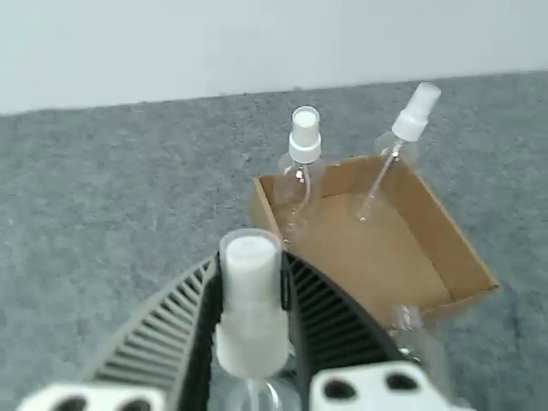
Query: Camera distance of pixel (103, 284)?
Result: Roughly 15.1 inches.
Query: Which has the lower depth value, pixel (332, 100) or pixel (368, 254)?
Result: Pixel (368, 254).
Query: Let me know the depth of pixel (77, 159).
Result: Roughly 18.4 inches.
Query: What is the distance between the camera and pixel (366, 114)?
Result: Roughly 22.3 inches.
